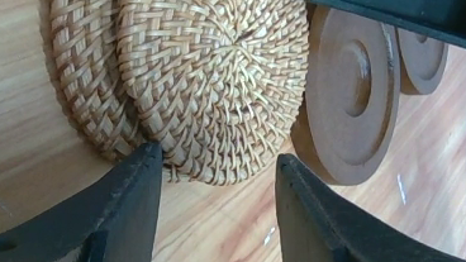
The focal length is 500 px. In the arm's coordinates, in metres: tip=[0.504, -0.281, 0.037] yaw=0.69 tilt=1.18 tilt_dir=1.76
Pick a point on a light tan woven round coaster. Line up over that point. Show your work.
Light tan woven round coaster: at (213, 31)
Spot straight below the gripper: (191, 155)
Gap right in the picture ~ 0.005 m
Gap up in the picture ~ 0.040 m
Picture right, in the arm's axes = (cos(yaw), sin(yaw)) = (cos(0.69), sin(0.69)) = (0.771, 0.637)
Picture up, in the arm's axes = (-sin(yaw), cos(yaw)) = (-0.637, 0.771)
Move = gap right * picture right + gap up * picture up = 0.005 * (0.771, 0.637) + 0.040 * (-0.637, 0.771) = (-0.022, 0.034) m
Goal = tip + move = (0.504, -0.281) + (-0.022, 0.034) = (0.482, -0.247) m
Distance to move = sqrt((-0.022)**2 + 0.034**2) = 0.040 m
Lined up to begin with (within 0.02 m)? 0.040 >= 0.02, so no
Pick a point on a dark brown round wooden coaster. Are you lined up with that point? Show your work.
Dark brown round wooden coaster: at (424, 56)
Spot straight below the gripper: (191, 155)
Gap right in the picture ~ 0.224 m
Gap up in the picture ~ 0.060 m
Picture right, in the arm's axes = (cos(yaw), sin(yaw)) = (cos(0.69), sin(0.69)) = (0.771, 0.637)
Picture up, in the arm's axes = (-sin(yaw), cos(yaw)) = (-0.637, 0.771)
Move = gap right * picture right + gap up * picture up = 0.224 * (0.771, 0.637) + 0.060 * (-0.637, 0.771) = (0.134, 0.189) m
Goal = tip + move = (0.504, -0.281) + (0.134, 0.189) = (0.638, -0.092) m
Distance to move = sqrt(0.134**2 + 0.189**2) = 0.232 m
Lined up (within 0.02 m)? 0.232 >= 0.02, so no
